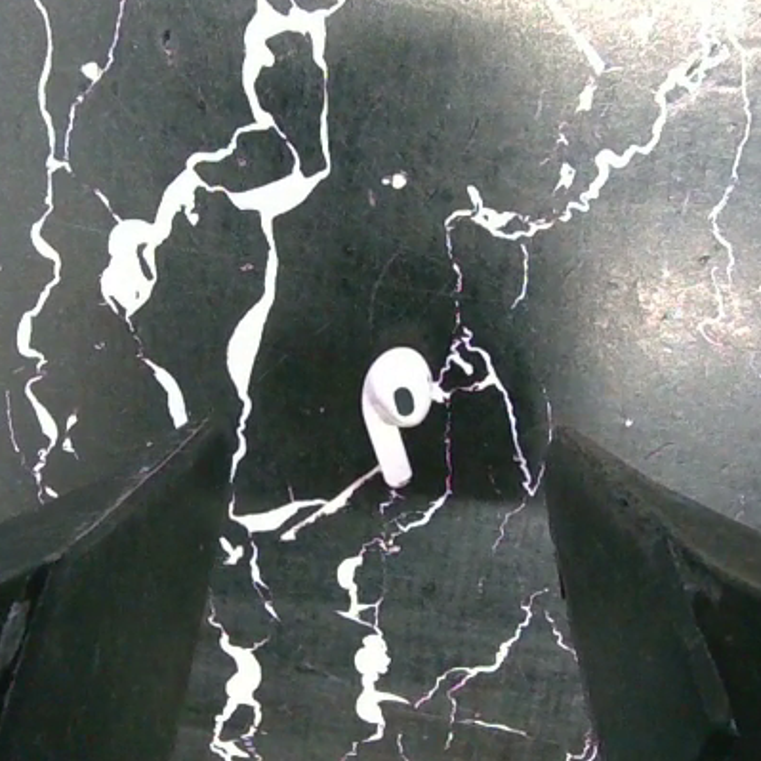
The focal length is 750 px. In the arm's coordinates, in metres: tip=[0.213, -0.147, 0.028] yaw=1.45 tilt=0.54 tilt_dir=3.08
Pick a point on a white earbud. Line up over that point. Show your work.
White earbud: at (399, 390)
Where the gripper would land: (384, 427)
Error right in the image ≈ 0.003 m
Error up in the image ≈ 0.010 m
Image right, in the arm's axes = (cos(yaw), sin(yaw)) = (cos(1.45), sin(1.45)) = (0.121, 0.993)
Image up, in the arm's axes = (-sin(yaw), cos(yaw)) = (-0.993, 0.121)
Move = error right · image right + error up · image up = 0.003 · (0.121, 0.993) + 0.010 · (-0.993, 0.121) = (-0.010, 0.004) m
Target = tip + move = (0.213, -0.147) + (-0.010, 0.004) = (0.203, -0.143) m
Length of the move = √((-0.010)² + 0.004²) = 0.011 m
Lined up to begin with (within 0.02 m)? 0.011 < 0.02, so yes
